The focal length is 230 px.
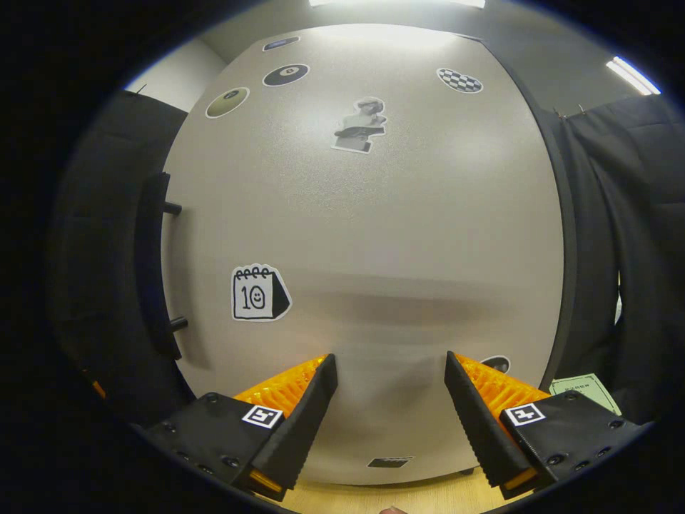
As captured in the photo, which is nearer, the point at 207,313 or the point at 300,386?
the point at 300,386

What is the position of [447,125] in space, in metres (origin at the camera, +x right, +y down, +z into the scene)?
(0.079, -0.125, 0.142)

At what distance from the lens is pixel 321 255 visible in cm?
14.6

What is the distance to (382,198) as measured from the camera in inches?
5.67

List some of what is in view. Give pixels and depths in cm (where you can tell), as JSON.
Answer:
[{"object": "green card", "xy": [588, 391]}, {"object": "door", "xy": [373, 235], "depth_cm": 14.3}]

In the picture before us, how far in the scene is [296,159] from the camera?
0.152 metres

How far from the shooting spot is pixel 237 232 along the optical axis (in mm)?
153

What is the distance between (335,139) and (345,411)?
23.4cm

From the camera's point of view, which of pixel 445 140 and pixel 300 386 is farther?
pixel 445 140

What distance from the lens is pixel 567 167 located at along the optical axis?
121 millimetres

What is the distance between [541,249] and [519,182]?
0.219 ft

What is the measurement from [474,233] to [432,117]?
0.384 feet

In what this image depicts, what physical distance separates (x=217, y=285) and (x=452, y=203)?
18.4 centimetres

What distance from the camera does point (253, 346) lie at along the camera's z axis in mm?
147

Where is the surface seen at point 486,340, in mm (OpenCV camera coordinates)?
(103, 71, 131)

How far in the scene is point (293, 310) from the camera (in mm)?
146

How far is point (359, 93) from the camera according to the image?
0.496 ft
